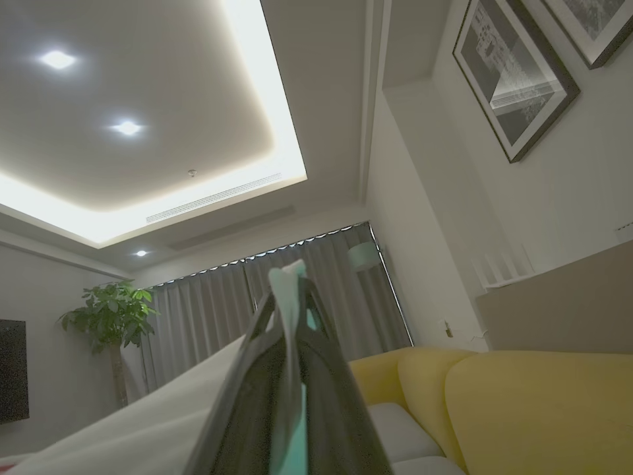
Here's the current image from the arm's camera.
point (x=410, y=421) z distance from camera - 1.69 metres
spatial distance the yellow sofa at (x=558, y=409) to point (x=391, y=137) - 1.74 metres
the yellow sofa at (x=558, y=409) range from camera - 0.56 metres
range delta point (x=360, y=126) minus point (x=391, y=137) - 0.55 metres
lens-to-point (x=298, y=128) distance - 2.44 metres
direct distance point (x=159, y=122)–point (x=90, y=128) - 0.44 metres
